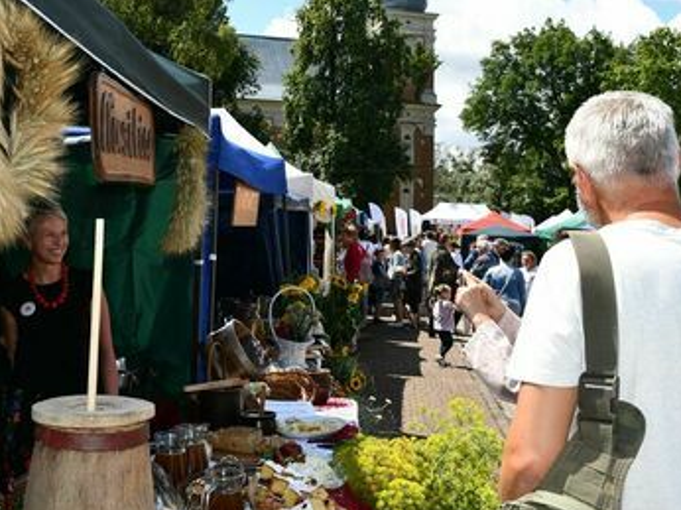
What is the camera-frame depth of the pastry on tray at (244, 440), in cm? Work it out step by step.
Edge pixels: (210, 433), (279, 446)
Real size across the view ≈ 27.8 cm
Apparent size = sqrt((279 - 210)^2 + (446 - 433)^2) = 70 px
Focal length ≈ 830 px
Depth = focal length * real size / apparent size = 830 * 27.8 / 70 = 329.6 cm
